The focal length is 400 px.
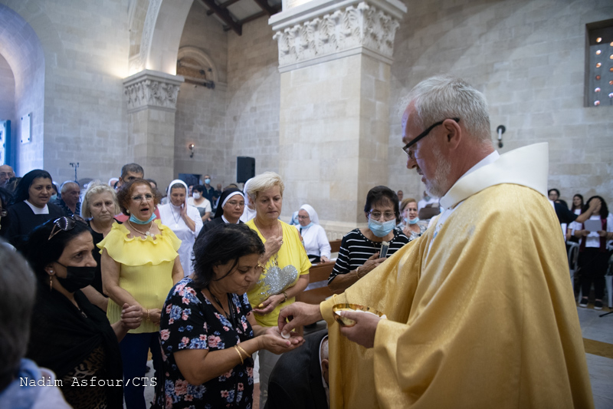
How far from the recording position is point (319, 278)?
12.1 ft

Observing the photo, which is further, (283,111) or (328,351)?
(283,111)

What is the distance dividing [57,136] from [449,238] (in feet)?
40.8

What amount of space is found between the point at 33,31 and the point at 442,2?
10697mm

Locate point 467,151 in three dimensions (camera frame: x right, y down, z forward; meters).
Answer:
(0.58, -0.19, 1.44)

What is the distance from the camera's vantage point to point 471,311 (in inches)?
44.3

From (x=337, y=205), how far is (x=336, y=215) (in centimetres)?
16

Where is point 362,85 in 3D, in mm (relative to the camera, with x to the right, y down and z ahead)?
(833, -1757, 5871)

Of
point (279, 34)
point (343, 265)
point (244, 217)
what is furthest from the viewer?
point (279, 34)

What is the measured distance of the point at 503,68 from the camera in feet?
28.2

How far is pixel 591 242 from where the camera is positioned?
5.69 meters

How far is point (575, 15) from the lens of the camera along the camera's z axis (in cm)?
767

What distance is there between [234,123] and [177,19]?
14.5 feet

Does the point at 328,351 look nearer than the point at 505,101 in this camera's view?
Yes

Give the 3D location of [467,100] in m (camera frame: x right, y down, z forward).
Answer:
(0.58, -0.37, 1.42)

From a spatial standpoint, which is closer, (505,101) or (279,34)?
(279,34)

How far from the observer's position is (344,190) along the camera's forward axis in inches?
239

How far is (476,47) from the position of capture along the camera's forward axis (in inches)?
354

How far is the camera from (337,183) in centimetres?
615

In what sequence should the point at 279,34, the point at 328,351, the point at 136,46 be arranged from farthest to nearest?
the point at 136,46, the point at 279,34, the point at 328,351

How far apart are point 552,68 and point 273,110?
26.7 ft

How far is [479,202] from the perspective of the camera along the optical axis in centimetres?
129

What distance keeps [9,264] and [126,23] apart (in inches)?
534
